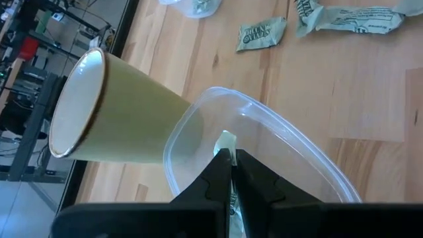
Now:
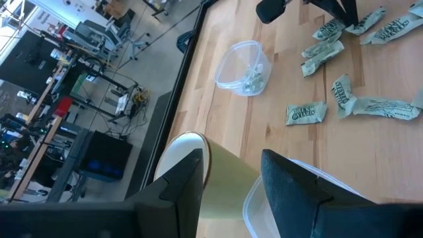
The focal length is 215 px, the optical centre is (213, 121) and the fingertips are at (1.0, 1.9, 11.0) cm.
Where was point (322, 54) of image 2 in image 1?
out of view
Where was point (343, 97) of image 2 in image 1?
[307, 8]
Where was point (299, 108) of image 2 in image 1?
[252, 28]
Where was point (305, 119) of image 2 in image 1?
[257, 42]
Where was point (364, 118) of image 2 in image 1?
[329, 36]
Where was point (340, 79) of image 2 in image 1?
out of view
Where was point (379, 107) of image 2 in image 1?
[350, 18]
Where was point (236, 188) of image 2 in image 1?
[156, 125]
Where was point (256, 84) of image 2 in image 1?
[208, 1]
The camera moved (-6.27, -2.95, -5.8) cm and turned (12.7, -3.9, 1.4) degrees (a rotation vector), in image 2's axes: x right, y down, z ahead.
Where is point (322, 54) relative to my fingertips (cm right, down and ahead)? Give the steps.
In image 1: out of view, so can't triangulate
Depth ≈ 30.1 cm
Right of the camera ≈ 15.5 cm
Down from the camera ≈ -9.5 cm
From the fingertips = (right, down, depth) - fingertips = (15.5, -9.5, 30.1) - (1.0, 1.9, 11.0) = (14.5, -11.4, 19.1) cm
Is that point where the fingertips would close? no
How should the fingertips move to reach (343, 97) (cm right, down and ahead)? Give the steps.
In image 1: (307, 8)
Lens distortion: small
Without the rotation = (307, 8) rotated by (-12.7, 3.9, -1.4) degrees = (314, 59)
Disparity in y = 59 - 97 = -38 px
Pixels from centre = 59 - 121 = -62 px
Depth = (focal length × move down - pixels from centre × move ahead) / disparity = (215 × (-2.95) - (-62) × (-5.8)) / (-38) = (-634.25 - 359.6) / (-38) = -993.85 / (-38) = 26.2 cm
Right of the camera ≈ 16.0 cm
Down from the camera ≈ -3.0 cm
From the fingertips = (right, down, depth) - fingertips = (16.0, -3.0, 26.2) - (1.0, 1.9, 11.0) = (15.0, -4.9, 15.2) cm
Is that point where the fingertips would close? no
